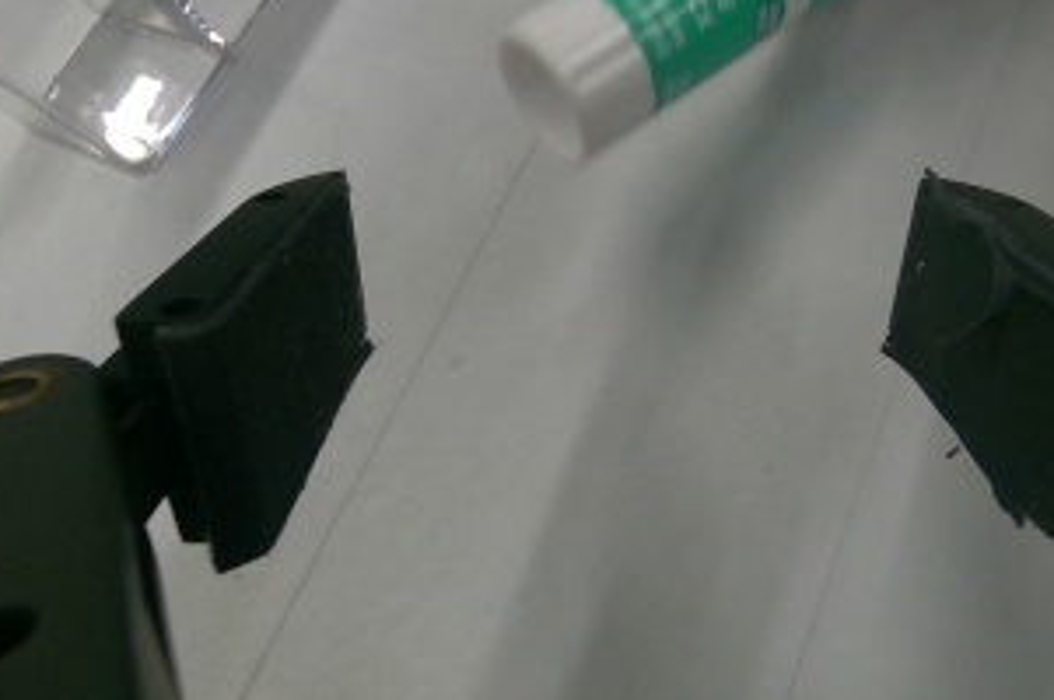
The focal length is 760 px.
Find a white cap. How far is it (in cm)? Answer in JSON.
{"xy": [576, 68], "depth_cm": 11.6}
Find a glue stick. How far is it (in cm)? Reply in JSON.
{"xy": [632, 36], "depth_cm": 11.8}
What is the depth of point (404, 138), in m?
0.192
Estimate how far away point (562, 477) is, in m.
0.152
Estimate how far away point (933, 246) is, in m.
0.098
